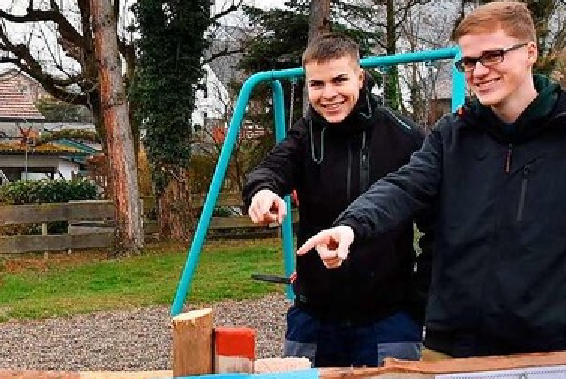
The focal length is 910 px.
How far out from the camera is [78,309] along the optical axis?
994 cm

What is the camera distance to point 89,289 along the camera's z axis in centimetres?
1196

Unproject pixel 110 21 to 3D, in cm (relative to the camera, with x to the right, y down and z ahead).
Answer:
(-286, -277, 1511)

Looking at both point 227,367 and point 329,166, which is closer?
point 227,367

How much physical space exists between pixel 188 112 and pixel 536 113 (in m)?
15.4

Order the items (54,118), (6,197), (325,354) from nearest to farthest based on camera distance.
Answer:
(325,354) < (6,197) < (54,118)

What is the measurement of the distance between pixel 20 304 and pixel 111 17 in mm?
6301

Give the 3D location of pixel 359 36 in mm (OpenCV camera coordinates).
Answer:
(1557, -3122, 19126)

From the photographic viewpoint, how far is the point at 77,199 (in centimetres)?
1918

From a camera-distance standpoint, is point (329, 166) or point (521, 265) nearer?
point (521, 265)

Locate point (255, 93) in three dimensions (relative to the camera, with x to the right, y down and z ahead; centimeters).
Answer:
(-59, -204, 1977)

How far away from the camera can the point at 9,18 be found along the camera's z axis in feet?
63.9

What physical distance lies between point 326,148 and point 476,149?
0.58 m

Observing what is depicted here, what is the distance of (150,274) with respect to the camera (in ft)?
43.3

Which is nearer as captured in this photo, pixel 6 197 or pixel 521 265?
pixel 521 265

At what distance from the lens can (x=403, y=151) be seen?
275 centimetres

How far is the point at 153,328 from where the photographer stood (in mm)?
8744

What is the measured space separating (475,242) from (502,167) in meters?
0.19

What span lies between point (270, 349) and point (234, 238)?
11.3 m

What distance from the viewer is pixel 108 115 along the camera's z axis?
606 inches

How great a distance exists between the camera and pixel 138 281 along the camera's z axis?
40.8ft

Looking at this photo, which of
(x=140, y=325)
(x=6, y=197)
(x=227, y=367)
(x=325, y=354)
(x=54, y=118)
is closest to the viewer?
(x=227, y=367)

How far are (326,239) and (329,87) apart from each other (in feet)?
2.88
